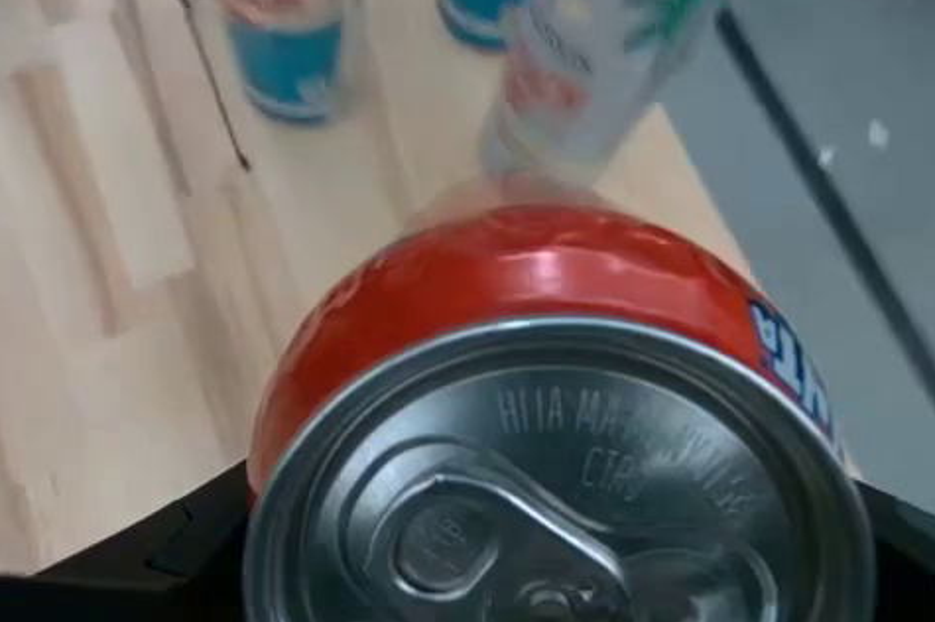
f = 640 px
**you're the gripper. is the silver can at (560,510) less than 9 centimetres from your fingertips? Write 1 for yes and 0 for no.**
1

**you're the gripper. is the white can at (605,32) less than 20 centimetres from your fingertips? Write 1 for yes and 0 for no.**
1

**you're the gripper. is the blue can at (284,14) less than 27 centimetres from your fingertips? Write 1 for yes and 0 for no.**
1

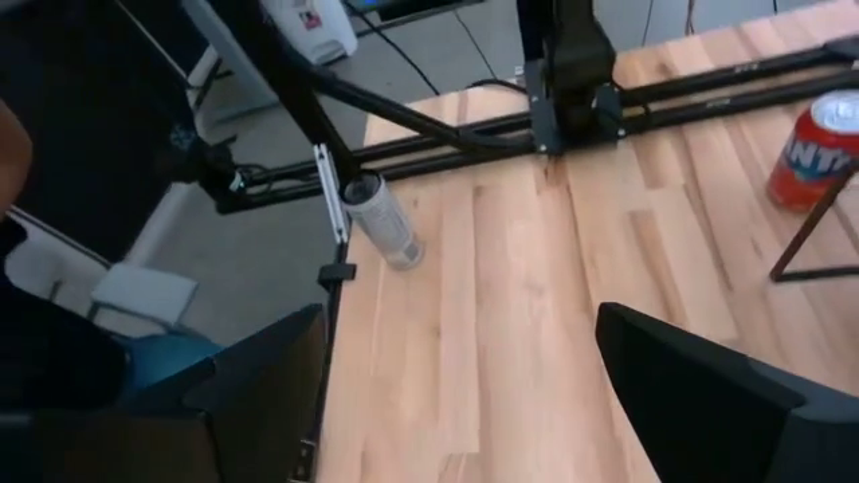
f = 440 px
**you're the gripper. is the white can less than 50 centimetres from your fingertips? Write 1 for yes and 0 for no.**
1

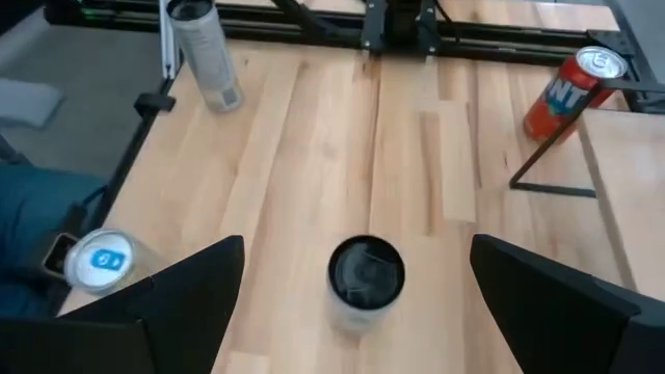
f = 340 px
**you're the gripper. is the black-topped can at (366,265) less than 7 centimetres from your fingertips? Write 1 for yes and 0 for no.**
0

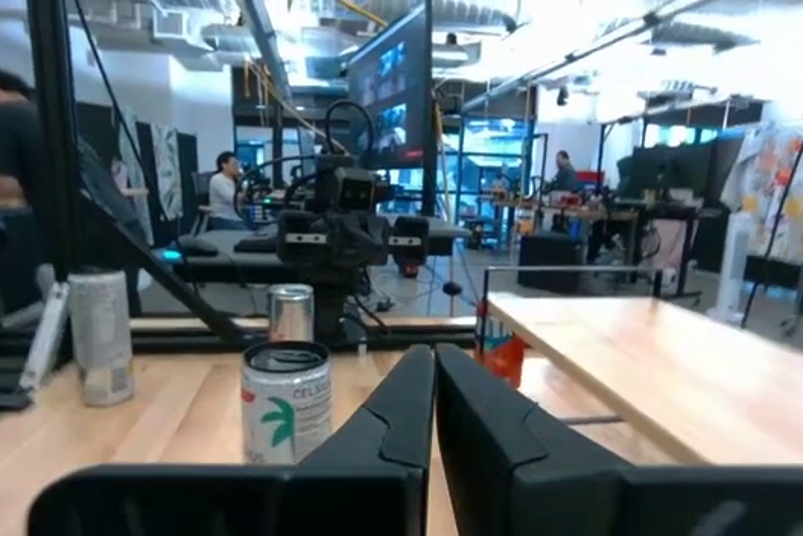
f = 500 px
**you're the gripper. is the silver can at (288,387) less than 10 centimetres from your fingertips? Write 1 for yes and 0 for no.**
0

